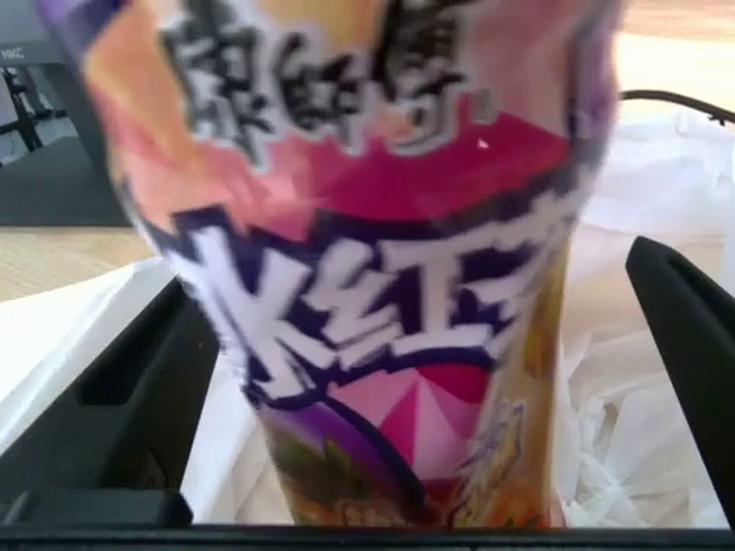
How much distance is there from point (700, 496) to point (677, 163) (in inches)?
3.64

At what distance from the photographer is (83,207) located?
1.237 feet

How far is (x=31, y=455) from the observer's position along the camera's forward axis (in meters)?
0.068

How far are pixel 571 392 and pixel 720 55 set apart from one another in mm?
275

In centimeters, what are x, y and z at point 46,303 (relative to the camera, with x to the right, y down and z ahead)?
(-7.1, 0.6, 11.4)

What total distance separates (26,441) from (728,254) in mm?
157

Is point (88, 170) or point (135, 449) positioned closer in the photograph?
point (135, 449)

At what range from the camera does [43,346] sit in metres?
0.110

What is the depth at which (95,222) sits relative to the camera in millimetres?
357

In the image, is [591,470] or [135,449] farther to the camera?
[591,470]

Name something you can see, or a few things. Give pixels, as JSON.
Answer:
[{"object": "bottle", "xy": [372, 260]}]

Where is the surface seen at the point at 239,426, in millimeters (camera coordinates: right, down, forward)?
(-42, 50, 166)

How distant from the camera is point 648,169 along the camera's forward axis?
145 mm

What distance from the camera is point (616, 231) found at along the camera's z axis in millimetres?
151

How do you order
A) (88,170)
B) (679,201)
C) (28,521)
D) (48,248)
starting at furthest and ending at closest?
(88,170), (48,248), (679,201), (28,521)

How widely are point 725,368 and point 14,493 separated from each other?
104mm

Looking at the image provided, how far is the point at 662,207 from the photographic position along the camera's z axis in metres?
0.141

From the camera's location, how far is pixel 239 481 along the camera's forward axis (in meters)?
0.159
